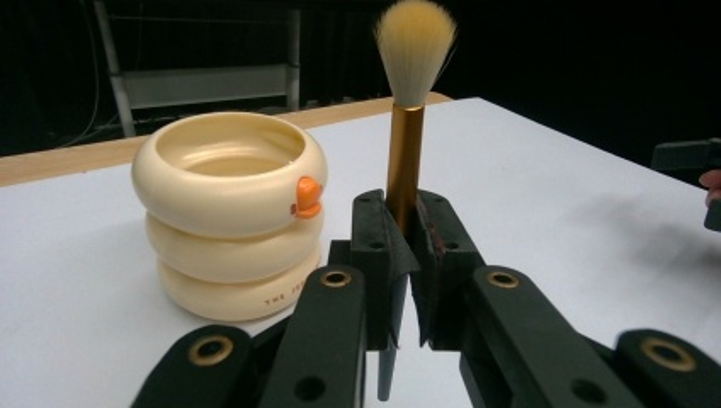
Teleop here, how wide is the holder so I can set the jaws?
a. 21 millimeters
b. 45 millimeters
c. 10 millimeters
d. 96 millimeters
d.
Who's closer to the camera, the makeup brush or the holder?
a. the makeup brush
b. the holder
a.
